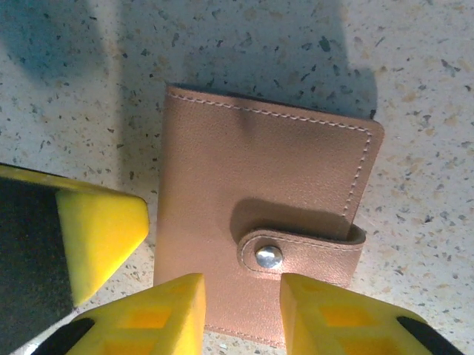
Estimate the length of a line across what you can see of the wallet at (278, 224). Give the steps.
Actual size ≈ 7.7 cm
Edge pixels: (158, 203), (364, 239)
Size in the image = √((364 − 158)² + (239 − 203)²) = 209 px
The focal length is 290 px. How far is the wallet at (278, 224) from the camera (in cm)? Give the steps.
Depth = focal length × actual size / size in the image = 290 × 7.7 / 209 = 10.7 cm
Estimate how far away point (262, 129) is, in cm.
9.3
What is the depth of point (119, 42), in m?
0.113
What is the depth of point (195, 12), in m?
0.103
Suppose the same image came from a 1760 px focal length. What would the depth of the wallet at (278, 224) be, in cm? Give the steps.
Depth = focal length × actual size / size in the image = 1760 × 7.7 / 209 = 64.8 cm
